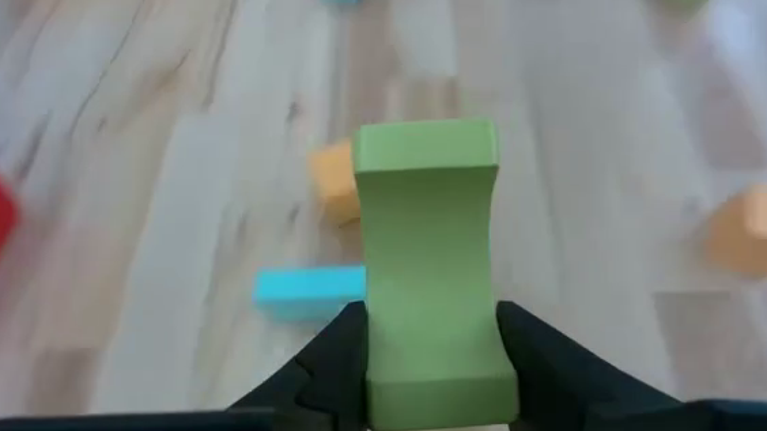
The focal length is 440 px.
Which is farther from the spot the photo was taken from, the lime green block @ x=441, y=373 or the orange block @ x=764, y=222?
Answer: orange block
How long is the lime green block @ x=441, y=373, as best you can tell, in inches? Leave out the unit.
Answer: 2.5
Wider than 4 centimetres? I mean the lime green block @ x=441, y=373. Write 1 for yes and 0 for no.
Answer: 0
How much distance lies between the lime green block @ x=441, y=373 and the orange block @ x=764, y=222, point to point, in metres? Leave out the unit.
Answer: 0.201
